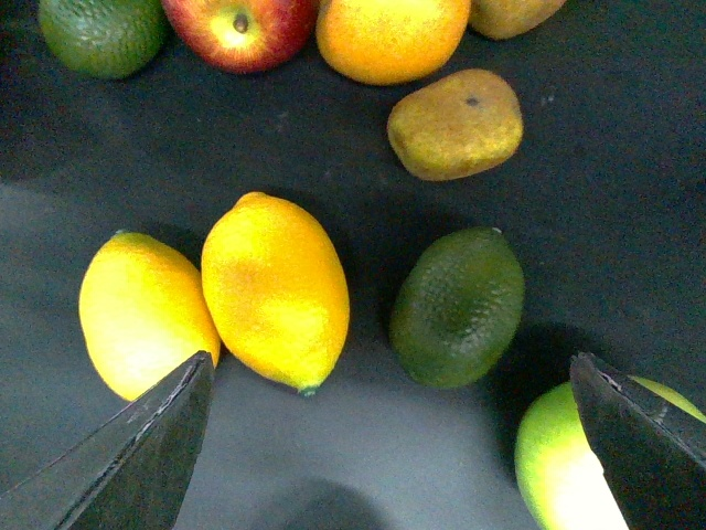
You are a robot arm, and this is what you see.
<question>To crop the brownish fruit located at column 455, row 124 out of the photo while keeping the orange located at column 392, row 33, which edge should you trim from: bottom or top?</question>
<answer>bottom</answer>
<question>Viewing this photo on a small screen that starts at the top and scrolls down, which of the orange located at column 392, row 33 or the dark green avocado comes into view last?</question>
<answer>the dark green avocado</answer>
